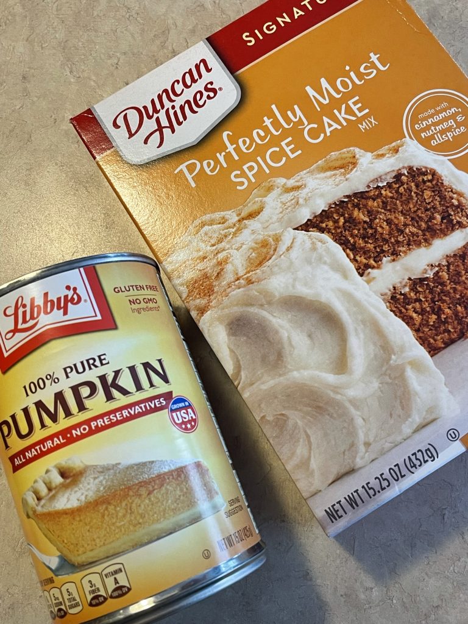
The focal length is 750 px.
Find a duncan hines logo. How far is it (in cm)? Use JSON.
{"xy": [169, 106], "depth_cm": 30.1}
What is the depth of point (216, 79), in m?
0.30
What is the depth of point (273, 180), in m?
0.29
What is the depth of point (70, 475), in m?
0.24
